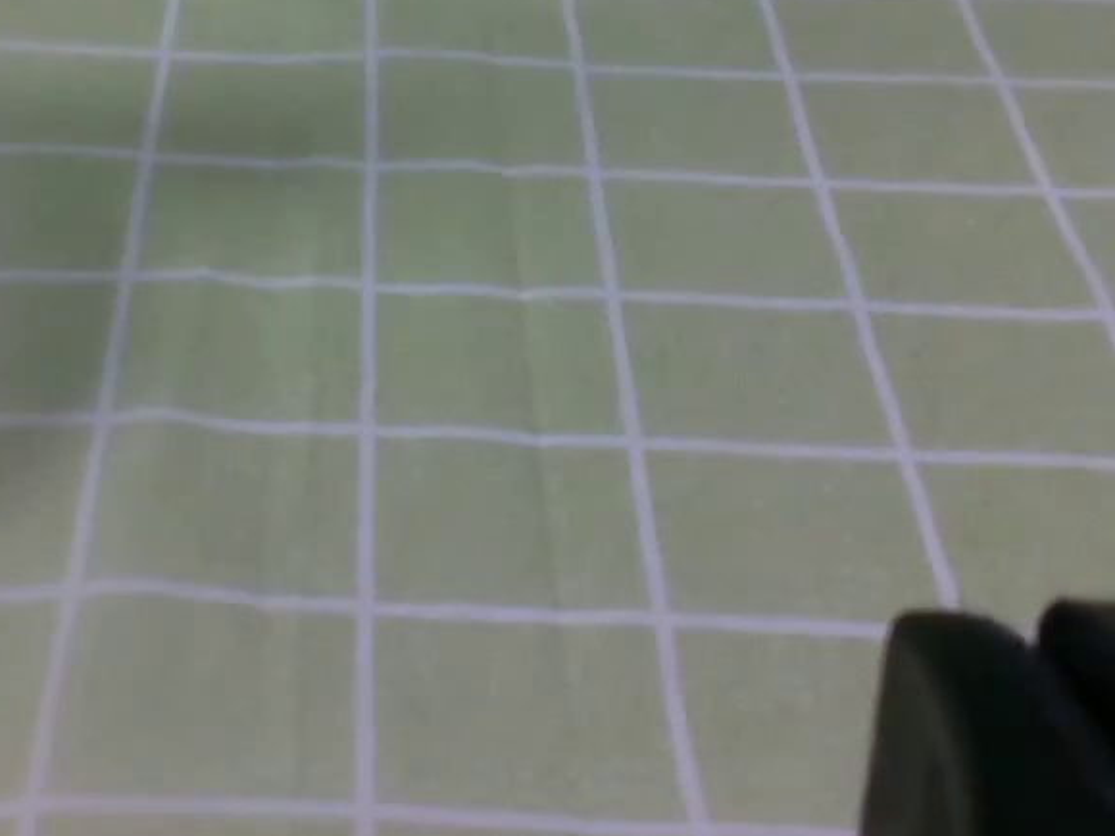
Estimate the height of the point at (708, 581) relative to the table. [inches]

Around 0.0 inches.

